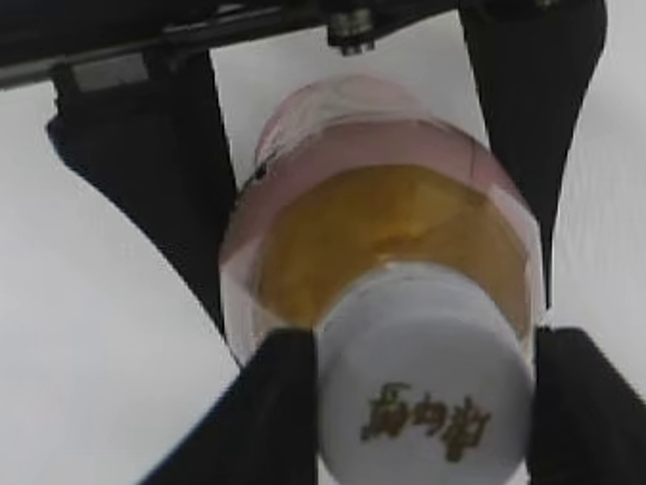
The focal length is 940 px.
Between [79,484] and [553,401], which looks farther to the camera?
[79,484]

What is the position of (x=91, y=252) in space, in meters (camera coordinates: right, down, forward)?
(-0.075, 0.003, 0.319)

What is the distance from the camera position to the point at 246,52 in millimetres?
322

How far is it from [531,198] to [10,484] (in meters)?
0.214

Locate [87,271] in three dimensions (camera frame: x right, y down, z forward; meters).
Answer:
(-0.076, 0.009, 0.319)

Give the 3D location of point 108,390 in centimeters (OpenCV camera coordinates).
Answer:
(-6.9, 4.8, 32.2)

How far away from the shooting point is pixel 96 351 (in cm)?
32.0

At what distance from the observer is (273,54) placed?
324 millimetres

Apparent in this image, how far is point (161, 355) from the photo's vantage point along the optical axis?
1.067 feet

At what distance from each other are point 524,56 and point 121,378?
0.206 metres

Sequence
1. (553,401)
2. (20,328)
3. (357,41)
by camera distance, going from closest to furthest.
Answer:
(553,401) → (357,41) → (20,328)

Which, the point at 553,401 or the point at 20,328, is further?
the point at 20,328

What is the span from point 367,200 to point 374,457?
41 mm

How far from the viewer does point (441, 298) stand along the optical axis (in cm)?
10.5

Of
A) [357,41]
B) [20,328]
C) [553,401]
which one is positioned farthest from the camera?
[20,328]

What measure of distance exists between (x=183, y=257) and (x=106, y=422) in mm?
161

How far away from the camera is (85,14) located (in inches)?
5.97

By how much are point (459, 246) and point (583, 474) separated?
45 mm

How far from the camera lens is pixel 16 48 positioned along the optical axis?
0.155 meters

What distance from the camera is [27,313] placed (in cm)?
31.5

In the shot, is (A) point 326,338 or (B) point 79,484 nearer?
(A) point 326,338

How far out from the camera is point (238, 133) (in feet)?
1.060

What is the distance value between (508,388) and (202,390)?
235mm
